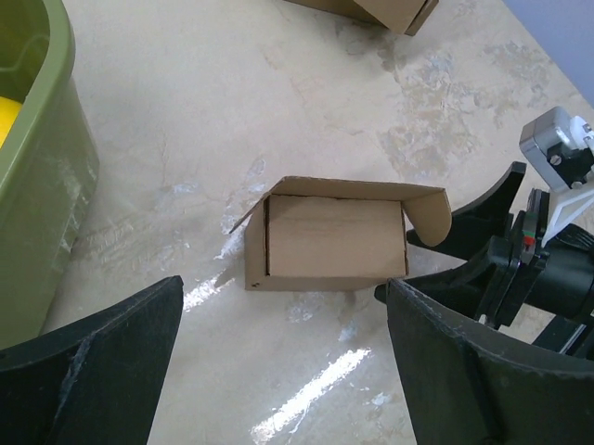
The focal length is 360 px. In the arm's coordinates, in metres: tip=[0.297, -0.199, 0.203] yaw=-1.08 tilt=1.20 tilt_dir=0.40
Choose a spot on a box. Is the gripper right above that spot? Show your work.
Box: pixel (320, 234)
Spot straight below the gripper: (239, 324)
Offset right in the picture ≈ 0.044 m
Offset up in the picture ≈ 0.055 m
Picture right, in the arm's axes = (cos(yaw), sin(yaw)) = (cos(-1.08), sin(-1.08)) = (0.471, -0.882)
Picture up, in the arm's axes = (-sin(yaw), cos(yaw)) = (0.882, 0.471)
Move = offset right × picture right + offset up × picture up = 0.044 × (0.471, -0.882) + 0.055 × (0.882, 0.471) = (0.069, -0.013) m
New position = tip + move = (0.297, -0.199) + (0.069, -0.013) = (0.366, -0.212) m
Length of the move = √(0.069² + (-0.013)²) = 0.070 m
Lined up (within 0.02 m)? 0.070 ≥ 0.02, so no
